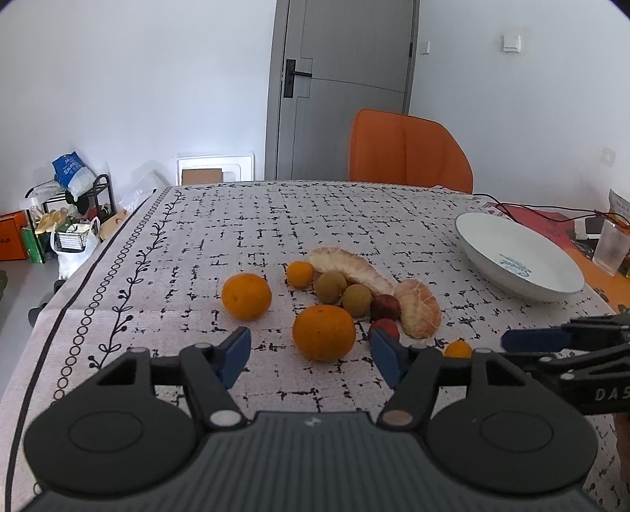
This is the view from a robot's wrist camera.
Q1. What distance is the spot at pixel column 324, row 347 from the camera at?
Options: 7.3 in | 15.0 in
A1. 7.3 in

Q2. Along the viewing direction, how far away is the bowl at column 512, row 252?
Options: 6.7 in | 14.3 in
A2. 14.3 in

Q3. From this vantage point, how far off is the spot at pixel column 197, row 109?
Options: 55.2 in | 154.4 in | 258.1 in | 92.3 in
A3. 55.2 in

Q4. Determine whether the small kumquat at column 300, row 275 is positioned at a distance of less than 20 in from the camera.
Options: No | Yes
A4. Yes

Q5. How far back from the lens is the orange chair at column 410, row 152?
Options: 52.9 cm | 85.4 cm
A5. 85.4 cm

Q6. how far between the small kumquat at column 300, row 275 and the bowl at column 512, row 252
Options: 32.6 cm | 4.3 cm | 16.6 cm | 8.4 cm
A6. 32.6 cm

